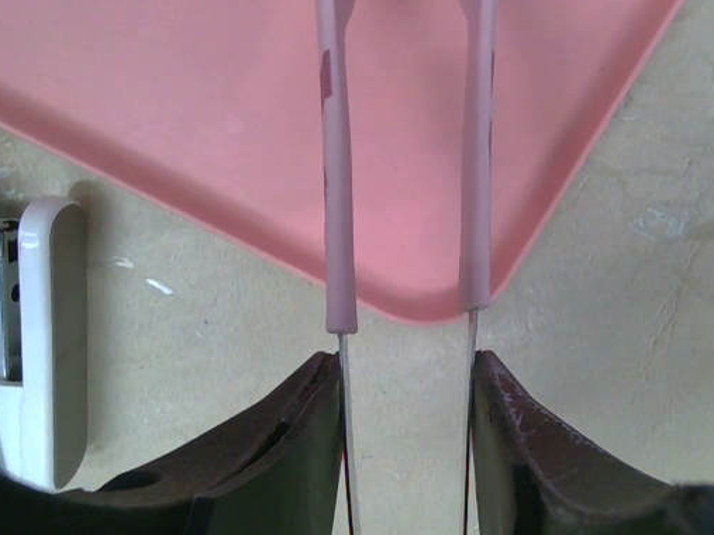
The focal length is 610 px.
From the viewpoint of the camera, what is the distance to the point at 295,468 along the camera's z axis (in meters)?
0.092

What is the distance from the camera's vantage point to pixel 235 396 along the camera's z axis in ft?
0.801

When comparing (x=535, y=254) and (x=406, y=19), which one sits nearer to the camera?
(x=406, y=19)

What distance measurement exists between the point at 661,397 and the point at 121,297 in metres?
0.220

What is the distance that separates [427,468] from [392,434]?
0.023 meters

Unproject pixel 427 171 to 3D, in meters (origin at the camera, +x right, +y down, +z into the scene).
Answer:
(0.026, -0.035, 0.216)

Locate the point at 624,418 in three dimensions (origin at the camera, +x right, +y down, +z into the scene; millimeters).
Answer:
(115, 65, 248)

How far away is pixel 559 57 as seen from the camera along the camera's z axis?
0.667 ft

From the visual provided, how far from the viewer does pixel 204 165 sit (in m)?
0.216

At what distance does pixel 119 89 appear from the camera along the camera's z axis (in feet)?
0.686

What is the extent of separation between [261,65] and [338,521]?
0.186m

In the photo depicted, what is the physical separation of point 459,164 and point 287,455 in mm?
150

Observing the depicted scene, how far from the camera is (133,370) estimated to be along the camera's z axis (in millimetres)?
241

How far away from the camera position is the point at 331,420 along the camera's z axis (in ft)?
0.404

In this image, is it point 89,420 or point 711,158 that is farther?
point 89,420

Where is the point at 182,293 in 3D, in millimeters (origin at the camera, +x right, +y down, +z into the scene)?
(-63, 9, 232)

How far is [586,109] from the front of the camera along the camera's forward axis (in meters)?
0.207

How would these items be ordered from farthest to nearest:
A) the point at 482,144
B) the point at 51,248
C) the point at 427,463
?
the point at 427,463 > the point at 51,248 > the point at 482,144

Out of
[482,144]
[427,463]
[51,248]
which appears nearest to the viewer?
[482,144]

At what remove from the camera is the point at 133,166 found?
21.4 centimetres

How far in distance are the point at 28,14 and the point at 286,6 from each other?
3.13 inches

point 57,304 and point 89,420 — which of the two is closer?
point 57,304

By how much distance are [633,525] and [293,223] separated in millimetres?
191
